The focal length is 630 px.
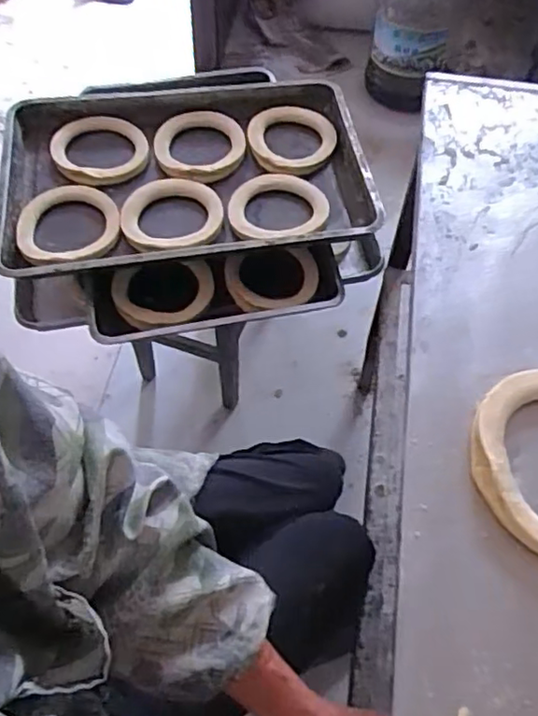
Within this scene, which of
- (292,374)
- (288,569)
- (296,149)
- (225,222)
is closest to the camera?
(288,569)

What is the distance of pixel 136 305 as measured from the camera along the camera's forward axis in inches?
38.66

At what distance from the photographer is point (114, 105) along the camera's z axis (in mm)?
1167

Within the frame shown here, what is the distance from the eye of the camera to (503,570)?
49.2cm

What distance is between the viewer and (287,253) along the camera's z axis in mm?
958

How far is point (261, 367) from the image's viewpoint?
151.9 cm

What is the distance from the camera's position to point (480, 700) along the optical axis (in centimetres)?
44.6

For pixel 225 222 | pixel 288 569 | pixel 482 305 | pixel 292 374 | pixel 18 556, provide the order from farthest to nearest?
pixel 292 374 → pixel 225 222 → pixel 288 569 → pixel 482 305 → pixel 18 556

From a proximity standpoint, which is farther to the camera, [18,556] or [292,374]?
[292,374]

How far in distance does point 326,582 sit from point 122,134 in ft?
2.77

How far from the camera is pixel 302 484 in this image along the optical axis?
31.33 inches

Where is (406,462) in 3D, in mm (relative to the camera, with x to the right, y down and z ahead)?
(118, 88, 543)

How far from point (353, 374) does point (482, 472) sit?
1.00 meters

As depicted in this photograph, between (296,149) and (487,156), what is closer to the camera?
(487,156)

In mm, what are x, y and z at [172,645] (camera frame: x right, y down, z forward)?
(-71, 210, 477)

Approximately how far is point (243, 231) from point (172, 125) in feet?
1.19

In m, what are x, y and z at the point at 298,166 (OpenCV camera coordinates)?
(0.052, -0.338, 1.084)

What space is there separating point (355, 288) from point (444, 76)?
0.72m

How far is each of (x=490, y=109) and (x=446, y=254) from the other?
0.888 ft

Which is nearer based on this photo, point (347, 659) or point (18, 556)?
point (18, 556)

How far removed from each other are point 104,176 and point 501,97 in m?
0.66

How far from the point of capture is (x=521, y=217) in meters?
0.69

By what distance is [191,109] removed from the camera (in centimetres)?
117.1
